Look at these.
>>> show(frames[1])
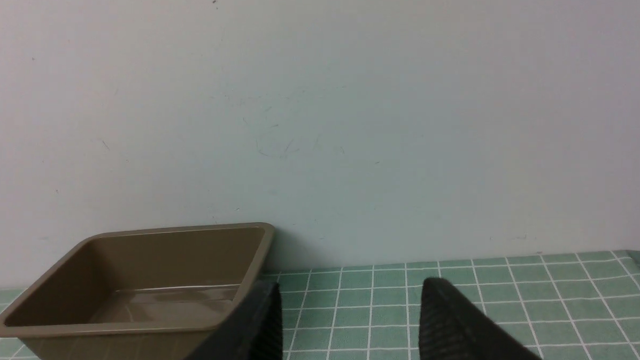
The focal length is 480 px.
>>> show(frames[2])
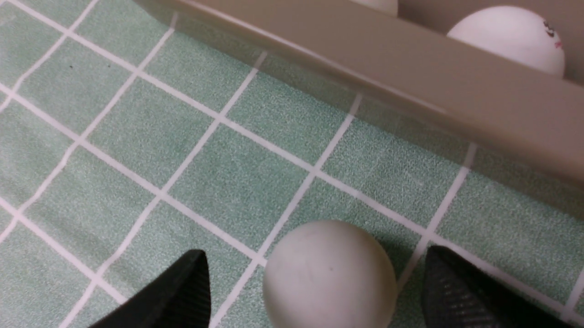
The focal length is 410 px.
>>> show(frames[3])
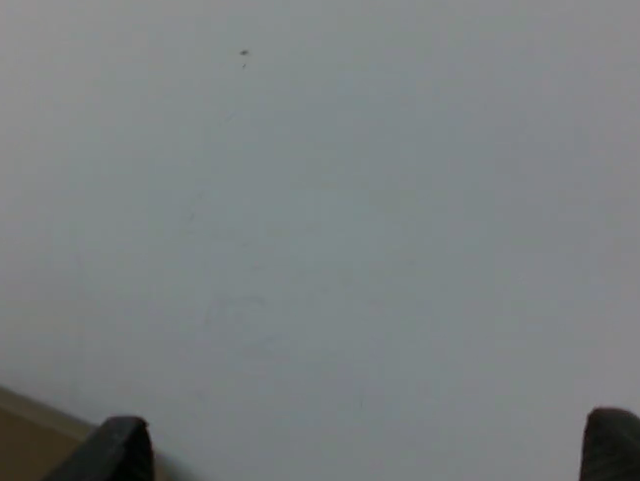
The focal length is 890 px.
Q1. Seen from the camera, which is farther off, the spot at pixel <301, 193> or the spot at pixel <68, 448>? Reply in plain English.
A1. Comparing the spot at pixel <301, 193> with the spot at pixel <68, 448>, the object at greater depth is the spot at pixel <68, 448>.

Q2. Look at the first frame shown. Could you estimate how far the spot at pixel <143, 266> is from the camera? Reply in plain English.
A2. The photo places the spot at pixel <143, 266> at a depth of 75 centimeters.

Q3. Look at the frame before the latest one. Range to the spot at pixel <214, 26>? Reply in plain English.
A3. The spot at pixel <214, 26> has a depth from the camera of 13 centimeters.

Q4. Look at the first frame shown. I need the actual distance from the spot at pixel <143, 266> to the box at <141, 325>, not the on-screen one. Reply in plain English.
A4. The distance from the spot at pixel <143, 266> to the box at <141, 325> is 22 centimeters.

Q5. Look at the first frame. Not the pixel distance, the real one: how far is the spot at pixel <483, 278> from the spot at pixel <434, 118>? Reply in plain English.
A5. The spot at pixel <483, 278> and the spot at pixel <434, 118> are 23 centimeters apart.

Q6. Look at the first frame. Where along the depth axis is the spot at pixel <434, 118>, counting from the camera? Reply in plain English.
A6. Along the camera's viewing axis, the spot at pixel <434, 118> is 63 centimeters out.

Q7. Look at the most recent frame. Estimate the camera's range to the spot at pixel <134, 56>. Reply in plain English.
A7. The depth at the spot at pixel <134, 56> is 52 centimeters.

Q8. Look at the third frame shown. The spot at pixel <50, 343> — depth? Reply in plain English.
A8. The distance between the camera and the spot at pixel <50, 343> comes out to 64 centimeters.

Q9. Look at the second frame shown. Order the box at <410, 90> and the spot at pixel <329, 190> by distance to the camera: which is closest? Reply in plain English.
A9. Of the box at <410, 90> and the spot at pixel <329, 190>, nearest the camera position is the box at <410, 90>.

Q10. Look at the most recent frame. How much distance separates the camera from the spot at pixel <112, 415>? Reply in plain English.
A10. The depth of the spot at pixel <112, 415> is 66 centimeters.

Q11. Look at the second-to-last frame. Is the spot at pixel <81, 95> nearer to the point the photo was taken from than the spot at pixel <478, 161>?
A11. no

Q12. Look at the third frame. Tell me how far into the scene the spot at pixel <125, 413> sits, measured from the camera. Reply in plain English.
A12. The distance between the lens and the spot at pixel <125, 413> is 65 centimeters.

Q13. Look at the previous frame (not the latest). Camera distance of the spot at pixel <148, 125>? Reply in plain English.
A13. From the lens, the spot at pixel <148, 125> is about 17 centimeters away.

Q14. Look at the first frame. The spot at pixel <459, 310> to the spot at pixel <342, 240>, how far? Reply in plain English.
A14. A string stretched from the spot at pixel <459, 310> to the spot at pixel <342, 240> would measure 64 centimeters.

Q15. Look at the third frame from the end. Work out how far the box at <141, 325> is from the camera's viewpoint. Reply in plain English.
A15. The range from the camera to the box at <141, 325> is 54 centimeters.

